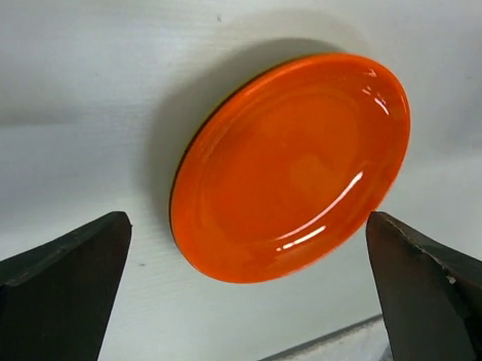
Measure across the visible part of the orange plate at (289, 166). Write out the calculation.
Real size ≈ 14.3 cm
Opposite edges: (186, 256), (394, 77)
Size in pixels = √((394 − 186)² + (256 − 77)²) = 274 px
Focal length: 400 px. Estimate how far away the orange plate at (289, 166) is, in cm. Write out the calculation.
Depth = focal length × real size / size in pixels = 400 × 14.3 / 274 = 20.9 cm
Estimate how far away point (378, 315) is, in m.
0.43
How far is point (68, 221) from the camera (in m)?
0.19
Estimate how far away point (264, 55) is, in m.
0.19
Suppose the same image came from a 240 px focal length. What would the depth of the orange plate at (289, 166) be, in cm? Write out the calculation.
Depth = focal length × real size / size in pixels = 240 × 14.3 / 274 = 12.5 cm
